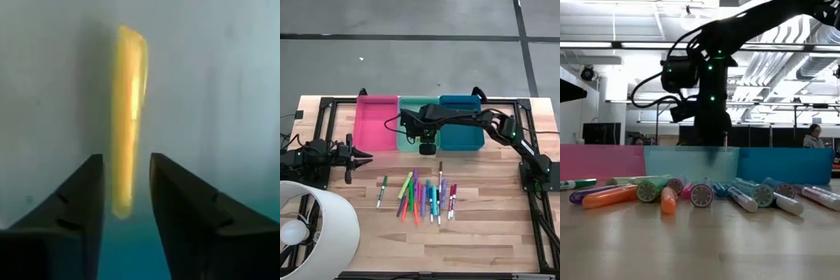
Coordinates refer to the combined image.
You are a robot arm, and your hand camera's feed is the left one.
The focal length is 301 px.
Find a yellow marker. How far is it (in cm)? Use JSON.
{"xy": [128, 114], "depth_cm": 13.1}
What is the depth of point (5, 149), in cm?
13.2
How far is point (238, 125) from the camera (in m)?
0.154
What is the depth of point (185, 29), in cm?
13.3
